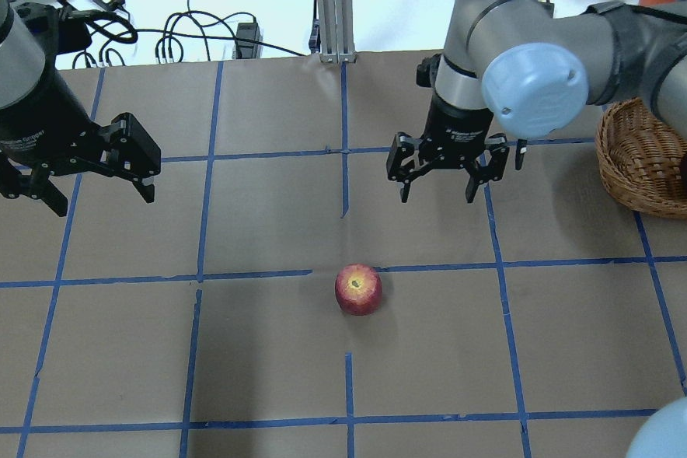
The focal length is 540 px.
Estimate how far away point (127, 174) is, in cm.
50.6
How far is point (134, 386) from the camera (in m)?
0.826
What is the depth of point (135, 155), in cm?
48.5
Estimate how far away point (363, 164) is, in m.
0.968
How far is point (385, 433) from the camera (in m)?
0.776
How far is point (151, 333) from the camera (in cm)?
86.1
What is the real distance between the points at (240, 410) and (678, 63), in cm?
66.2
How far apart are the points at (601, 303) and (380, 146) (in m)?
0.454
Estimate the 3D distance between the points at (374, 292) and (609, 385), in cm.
36.8
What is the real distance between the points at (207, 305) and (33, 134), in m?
0.482
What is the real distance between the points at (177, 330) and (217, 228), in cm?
19.0
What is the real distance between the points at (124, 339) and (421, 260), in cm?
48.9
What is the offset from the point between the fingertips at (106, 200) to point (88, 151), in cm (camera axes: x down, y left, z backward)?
-3.1, -1.9, 8.3
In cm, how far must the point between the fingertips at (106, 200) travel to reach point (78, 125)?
12.6
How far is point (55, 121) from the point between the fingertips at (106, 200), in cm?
14.4
